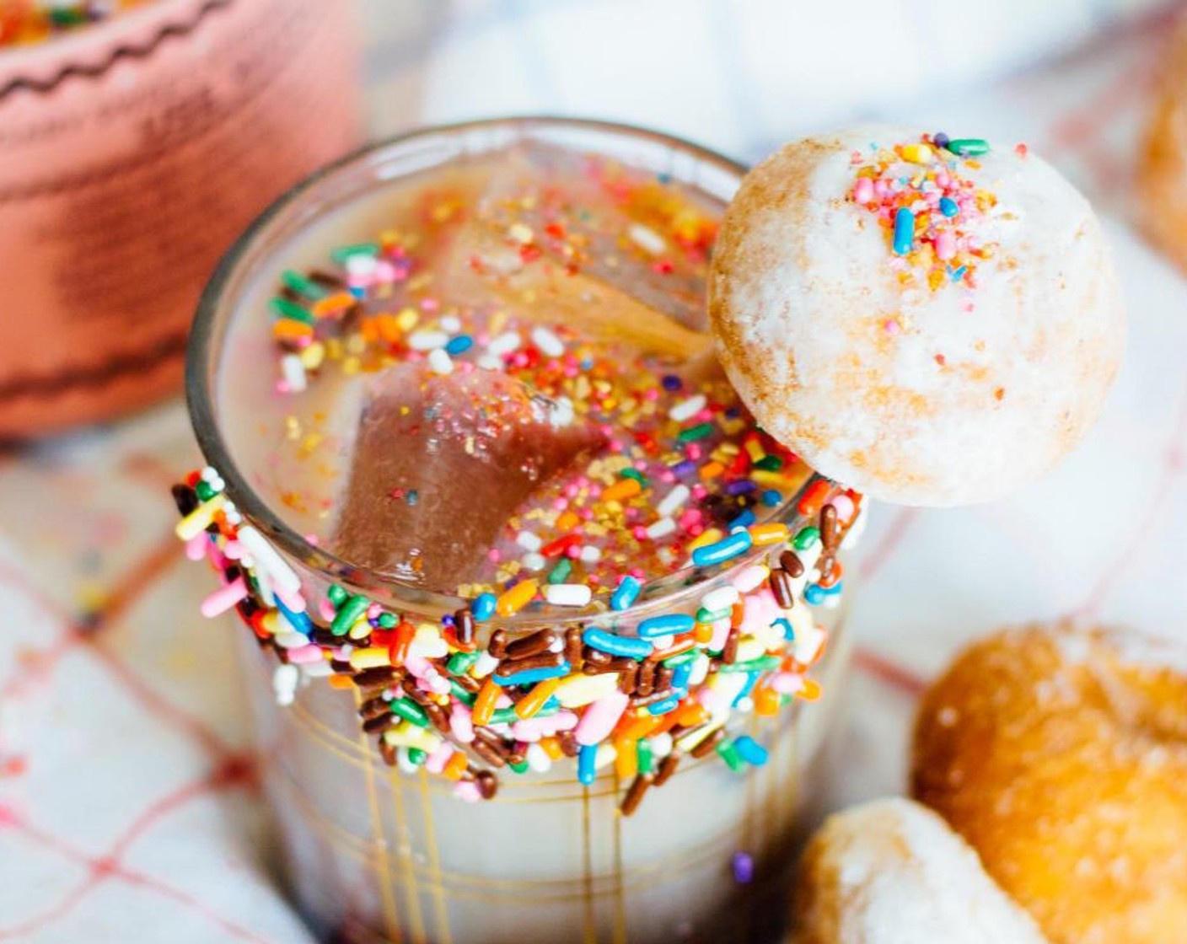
Input: How wide is the ice cube at pixel [448, 470], for grasping purposes?
Output: 3.1 cm
Input: How about the glass rim at pixel [261, 510], does it exceed 10 cm across? Write 1 for yes and 0 for no.
Output: 0
Input: Check whether the width of the mini donut at pixel [915, 313] is under 3.6 cm. Write 1 for yes and 0 for no.
Output: 0
Input: How much distance separates the camera from the mini donut at pixel [915, 313]?
Output: 25.7 cm
